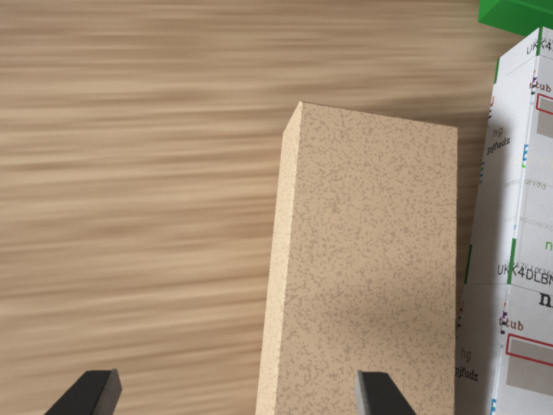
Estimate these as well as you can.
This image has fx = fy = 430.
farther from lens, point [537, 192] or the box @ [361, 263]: Point [537, 192]
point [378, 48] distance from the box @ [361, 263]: 11.0 centimetres
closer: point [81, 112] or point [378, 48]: Point [81, 112]
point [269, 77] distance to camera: 18.7 centimetres
